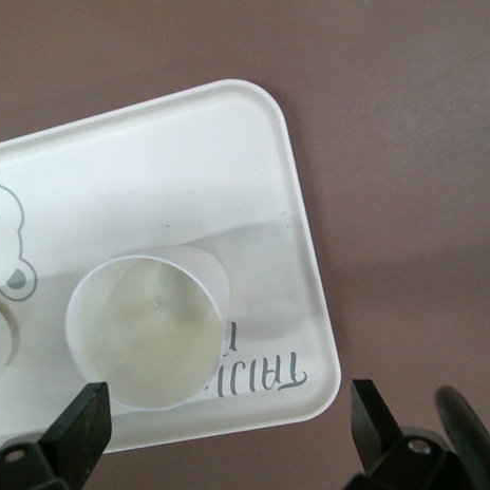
To drop the cup near x=147, y=313 out of the shot soonest, which way should the camera pan, left or right?
=> right
Which half of the picture would contain the cup near x=147, y=313, right or left, after a flip that keeps the left and right edges where they are?
=> left
